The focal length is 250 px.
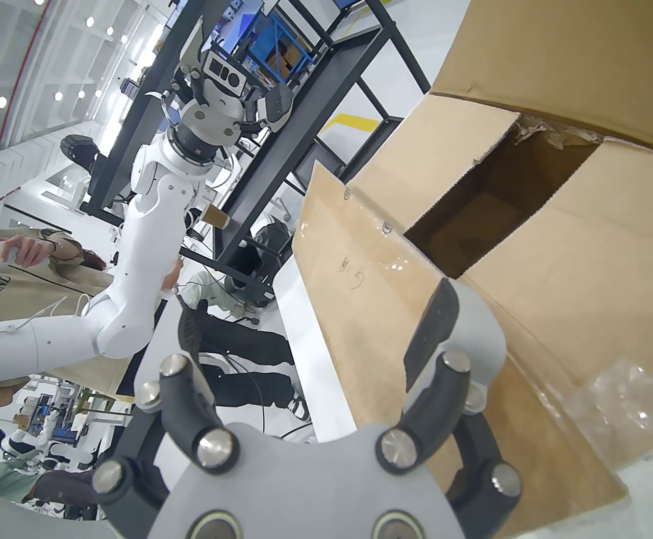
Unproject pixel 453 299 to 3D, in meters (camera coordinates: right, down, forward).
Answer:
(0.048, 0.008, 0.085)

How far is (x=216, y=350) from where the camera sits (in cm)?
106.4

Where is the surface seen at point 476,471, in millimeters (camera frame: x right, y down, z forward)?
(45, 54, 66)

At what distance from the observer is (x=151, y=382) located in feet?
0.258

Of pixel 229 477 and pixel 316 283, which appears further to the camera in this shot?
pixel 316 283

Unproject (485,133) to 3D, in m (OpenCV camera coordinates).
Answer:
(0.135, -0.112, 0.181)

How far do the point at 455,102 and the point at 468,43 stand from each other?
0.058 metres

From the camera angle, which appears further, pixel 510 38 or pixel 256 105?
pixel 256 105

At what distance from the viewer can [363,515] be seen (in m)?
0.052

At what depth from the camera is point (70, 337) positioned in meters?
0.378

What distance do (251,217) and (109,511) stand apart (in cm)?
70.0

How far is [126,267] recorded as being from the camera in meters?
0.392

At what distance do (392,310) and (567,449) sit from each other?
3.76 inches

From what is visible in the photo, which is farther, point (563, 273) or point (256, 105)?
point (256, 105)

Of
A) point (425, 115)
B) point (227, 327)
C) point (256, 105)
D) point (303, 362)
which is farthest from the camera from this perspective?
point (227, 327)

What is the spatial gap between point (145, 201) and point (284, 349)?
0.988 m

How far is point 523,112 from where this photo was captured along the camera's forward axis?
16.5cm

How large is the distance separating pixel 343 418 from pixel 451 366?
0.354 metres

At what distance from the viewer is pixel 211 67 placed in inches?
13.12

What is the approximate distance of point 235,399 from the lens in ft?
3.497

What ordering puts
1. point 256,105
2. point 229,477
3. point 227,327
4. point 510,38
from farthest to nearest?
point 227,327 > point 256,105 > point 510,38 > point 229,477

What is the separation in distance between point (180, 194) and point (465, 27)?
408 mm

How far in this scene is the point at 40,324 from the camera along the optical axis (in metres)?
0.360
